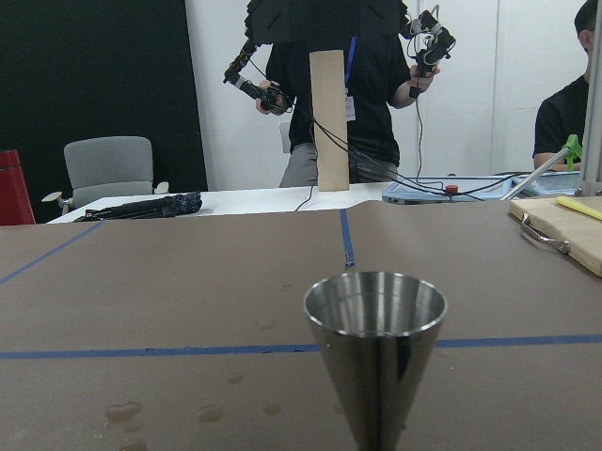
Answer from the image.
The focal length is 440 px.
Measured from the camera, pixel (545, 371) is 28.8cm away.
Measured from the camera, pixel (103, 255) is 57.6cm away.
Measured from the camera, pixel (185, 83) is 234.0cm away.
